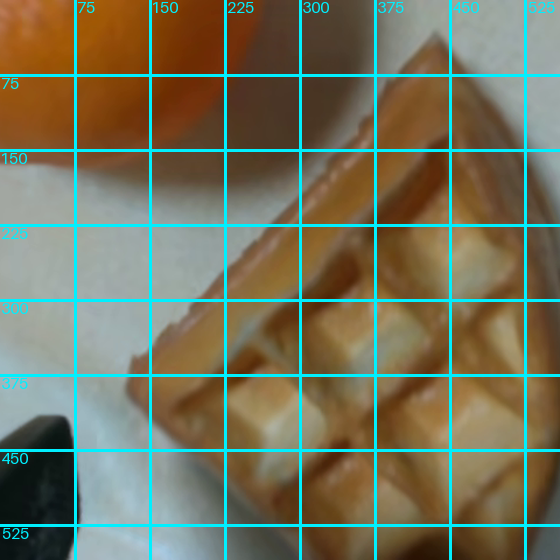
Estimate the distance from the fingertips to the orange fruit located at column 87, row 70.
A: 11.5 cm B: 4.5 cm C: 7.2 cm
C
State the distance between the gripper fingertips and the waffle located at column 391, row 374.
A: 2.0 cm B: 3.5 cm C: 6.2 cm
A
